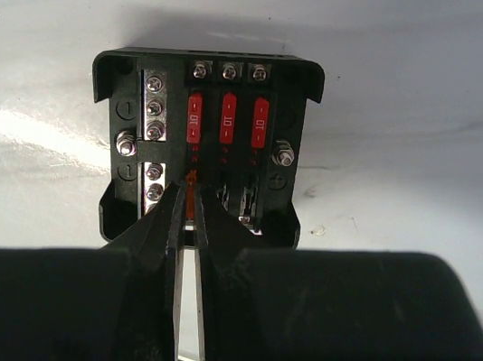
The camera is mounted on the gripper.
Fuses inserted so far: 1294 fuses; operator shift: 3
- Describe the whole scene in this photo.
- A black fuse block with red blade fuses, metal screws and a metal strip sits on a pale, shiny surface. The dark gripper reaches in from the bottom of the view, with its tips over the lower part of the block.
- So how far away from us is the orange fuse at 192,181 in this picture?
- about 14.5 cm
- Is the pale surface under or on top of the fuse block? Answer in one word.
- Under
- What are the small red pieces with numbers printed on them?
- Blade fuses
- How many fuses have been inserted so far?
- So far, 1294 fuses have been inserted.
